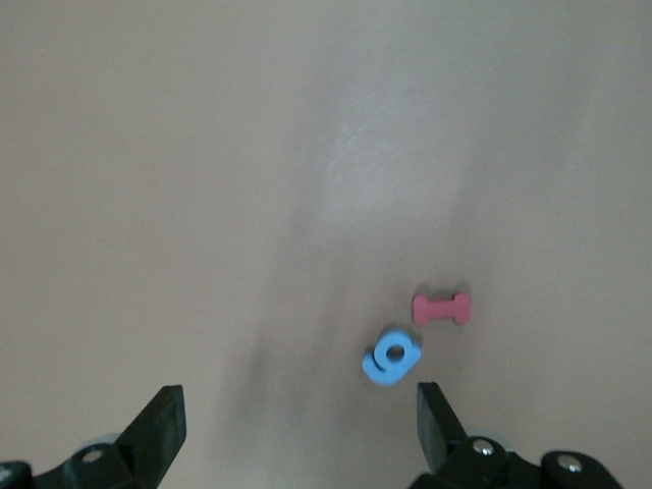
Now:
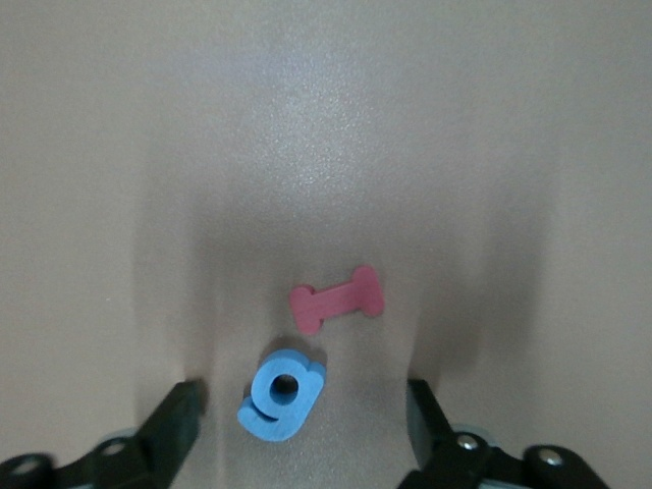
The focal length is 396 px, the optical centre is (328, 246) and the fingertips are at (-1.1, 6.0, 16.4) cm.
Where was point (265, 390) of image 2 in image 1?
[384, 351]
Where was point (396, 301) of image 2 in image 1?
[478, 317]
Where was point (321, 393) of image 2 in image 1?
[417, 362]
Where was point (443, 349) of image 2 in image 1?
[504, 353]
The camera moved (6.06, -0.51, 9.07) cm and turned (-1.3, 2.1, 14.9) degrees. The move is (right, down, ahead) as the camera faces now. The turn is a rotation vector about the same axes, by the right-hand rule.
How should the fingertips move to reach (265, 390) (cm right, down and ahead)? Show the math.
Same point in image 1: (384, 351)
Lens distortion: small
With the camera's turn undone = (384, 351) rotated by (1.3, -2.1, -14.9) degrees = (393, 325)
Shift in x = 393 - 265 = 128 px
Pixels from centre = 393 - 328 = 65 px
Depth = (focal length · move right - pixels from centre · move ahead) / shift = (396 · 6.06 - 65 · 9.07) / 128 = (2399.76 - 589.55) / 128 = 1810.21 / 128 = 14.1 cm
Right of the camera = (x - centre x) · depth / focal length = (265 - 328) · 14.1 / 396 = -2.2 cm
Down from the camera = (y - centre y) · depth / focal length = (390 - 246) · 14.1 / 396 = 5.1 cm
From the fingertips = (right, down, depth) - fingertips = (-2.2, 5.1, 14.1) - (-1.1, 6.0, 16.4) = (-1.1, -0.9, -2.3) cm
Between the fingers? maybe
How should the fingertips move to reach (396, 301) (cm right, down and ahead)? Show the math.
Same point in image 1: (478, 317)
Lens distortion: small
With the camera's turn undone = (478, 317) rotated by (1.3, -2.1, -14.9) degrees = (473, 269)
Shift in x = 473 - 396 = 77 px
Pixels from centre = 473 - 328 = 145 px
Depth = (focal length · move right - pixels from centre · move ahead) / shift = (396 · 6.06 - 145 · 9.07) / 77 = (2399.76 - 1315.15) / 77 = 1084.61 / 77 = 14.1 cm
Right of the camera = (x - centre x) · depth / focal length = (396 - 328) · 14.1 / 396 = 2.4 cm
Down from the camera = (y - centre y) · depth / focal length = (301 - 246) · 14.1 / 396 = 2.0 cm
From the fingertips = (right, down, depth) - fingertips = (2.4, 2.0, 14.1) - (-1.1, 6.0, 16.4) = (3.5, -4.0, -2.3) cm
Between the fingers? no
